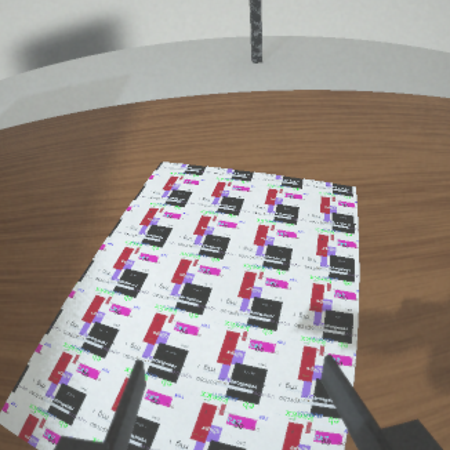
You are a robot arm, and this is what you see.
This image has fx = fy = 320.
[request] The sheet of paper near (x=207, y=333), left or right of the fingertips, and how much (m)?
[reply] 0.011m to the left
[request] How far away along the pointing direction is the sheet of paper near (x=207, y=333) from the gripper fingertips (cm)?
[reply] 8.3cm
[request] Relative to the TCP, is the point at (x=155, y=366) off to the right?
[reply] No
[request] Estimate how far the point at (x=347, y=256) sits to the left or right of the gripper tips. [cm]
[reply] 9.8cm to the right
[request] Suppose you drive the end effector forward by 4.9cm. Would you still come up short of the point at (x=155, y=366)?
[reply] Yes
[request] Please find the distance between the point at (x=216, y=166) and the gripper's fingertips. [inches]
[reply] 10.0in
